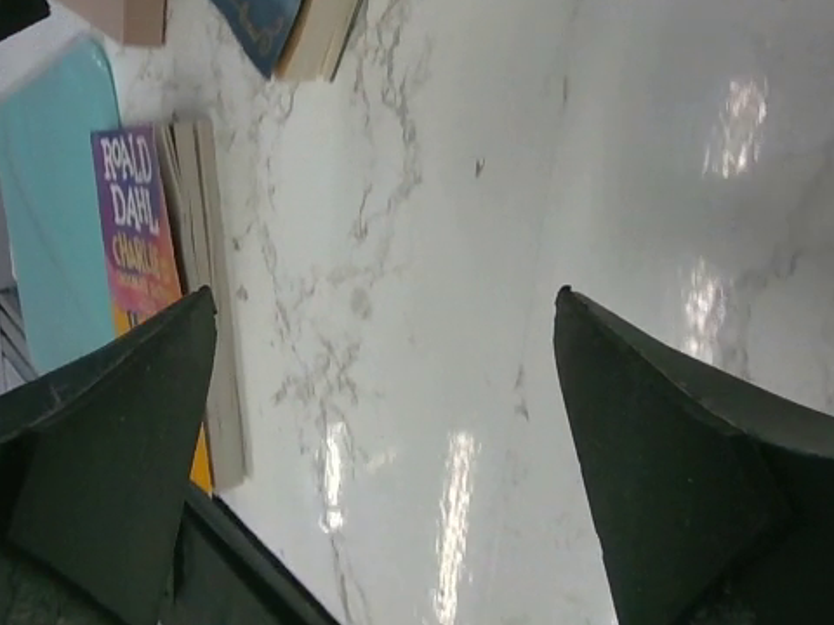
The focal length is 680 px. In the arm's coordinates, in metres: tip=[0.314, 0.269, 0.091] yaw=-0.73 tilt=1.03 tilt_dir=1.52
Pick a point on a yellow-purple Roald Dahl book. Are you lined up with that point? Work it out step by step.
Yellow-purple Roald Dahl book: pixel (143, 273)
Where the gripper would land, going straight down: (574, 260)
Gap right in the picture: about -0.267 m
Gap up in the picture: about -0.043 m
Picture right, in the arm's axes = (cos(yaw), sin(yaw)) = (cos(-0.73), sin(-0.73)) = (0.745, -0.667)
Picture up, in the arm's axes = (-sin(yaw), cos(yaw)) = (0.667, 0.745)
Move = gap right * picture right + gap up * picture up = -0.267 * (0.745, -0.667) + (-0.043) * (0.667, 0.745) = (-0.228, 0.146) m
New position = tip + move = (0.314, 0.269) + (-0.228, 0.146) = (0.086, 0.415) m
Length of the move = sqrt((-0.228)^2 + 0.146^2) = 0.271 m
Lined up (within 0.02 m)? 0.271 >= 0.02, so no
